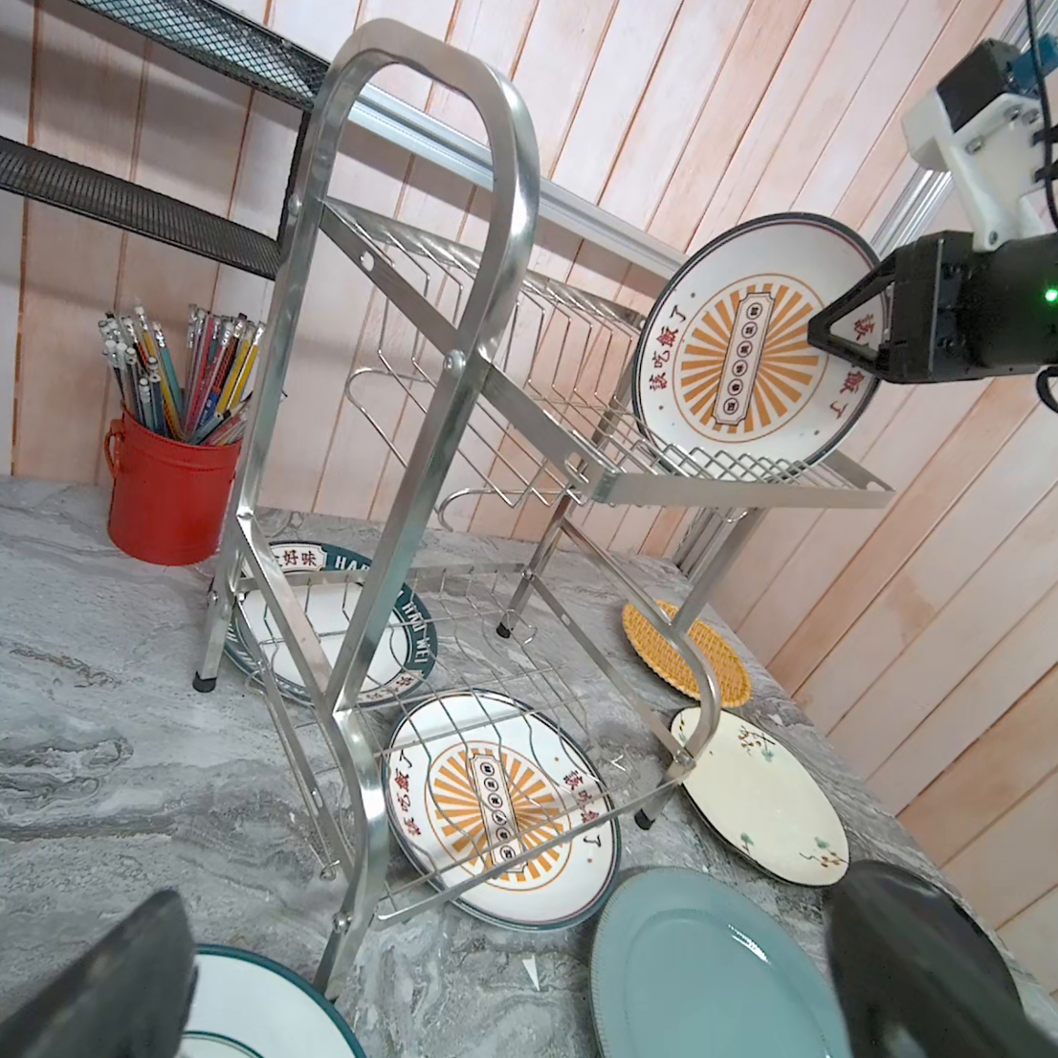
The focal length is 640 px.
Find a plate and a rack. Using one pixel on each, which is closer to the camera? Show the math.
Plate: at (492, 782), depth ≈ 52.5 cm
Rack: at (492, 372), depth ≈ 24.2 cm
Depths: 24.2 < 52.5
Closer to the camera: rack
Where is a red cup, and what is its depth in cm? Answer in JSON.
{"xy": [173, 479], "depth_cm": 52.1}
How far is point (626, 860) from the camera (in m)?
0.53
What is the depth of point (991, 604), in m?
0.75
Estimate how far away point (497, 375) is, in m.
0.24
